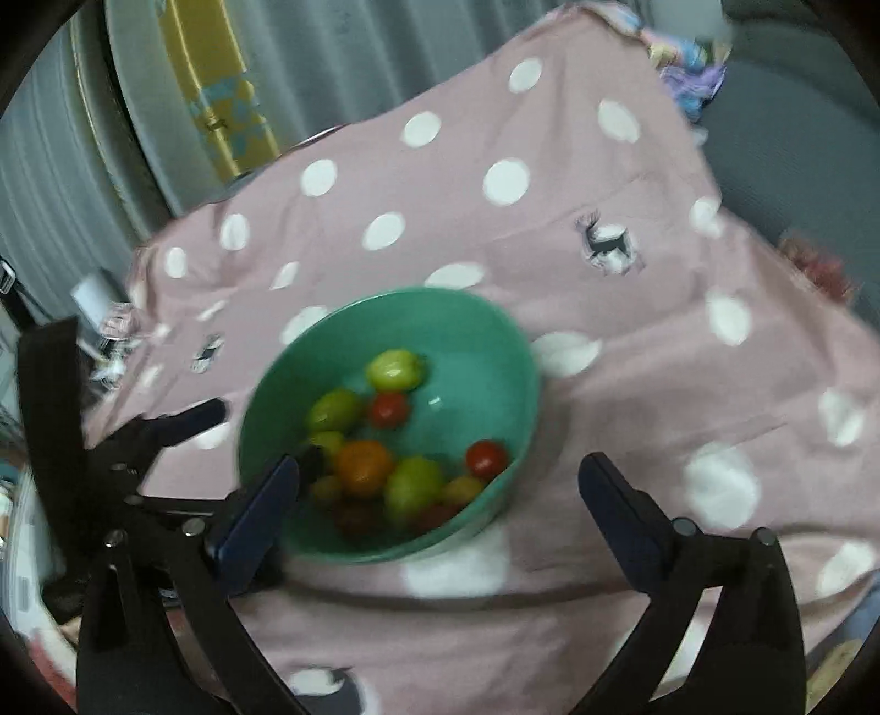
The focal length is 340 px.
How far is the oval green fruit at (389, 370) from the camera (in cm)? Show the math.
Physical size ≈ 5.1 cm
Edges: (366, 370), (424, 370)
Apparent size = 424 - 366 = 58 px
Depth = focal length × physical size / apparent size = 340 × 5.1 / 58 = 29.9 cm
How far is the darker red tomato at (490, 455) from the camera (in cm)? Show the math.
Physical size ≈ 2.7 cm
Edges: (470, 471), (503, 446)
Apparent size = √((503 - 470)² + (471 - 446)²) = 41 px
Depth = focal length × physical size / apparent size = 340 × 2.7 / 41 = 22.4 cm
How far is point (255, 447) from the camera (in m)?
0.212
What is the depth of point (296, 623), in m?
0.148
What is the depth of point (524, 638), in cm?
12.7
